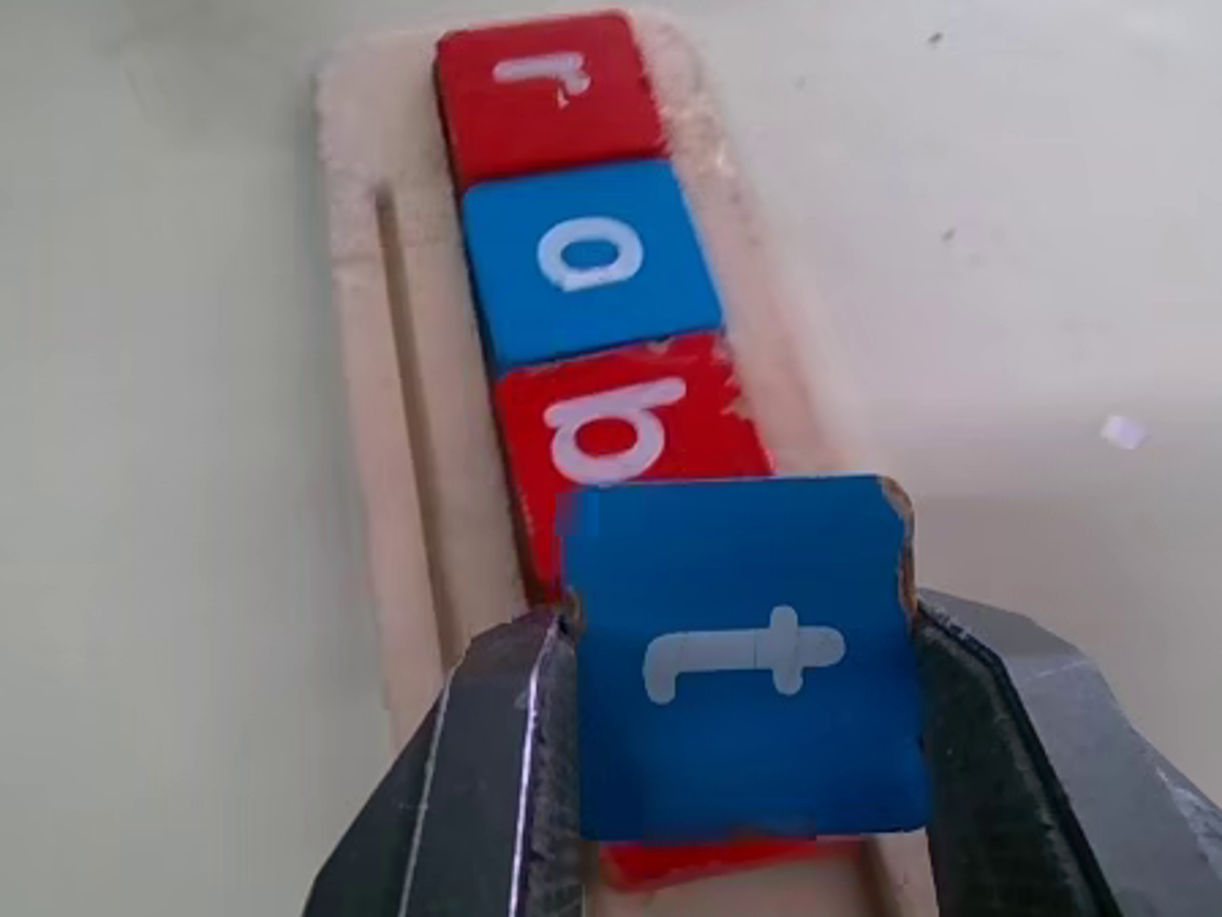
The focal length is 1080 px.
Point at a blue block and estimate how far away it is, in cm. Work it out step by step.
Location: (583, 254)
Edges: (474, 283), (694, 235)
Apparent size = sqrt((694 - 474)^2 + (283 - 235)^2) = 225 px
Real size ≈ 3.2 cm
Depth = focal length * real size / apparent size = 1080 * 3.2 / 225 = 15.4 cm
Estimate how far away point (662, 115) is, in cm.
16.9
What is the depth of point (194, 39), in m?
0.179
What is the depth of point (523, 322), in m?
0.145
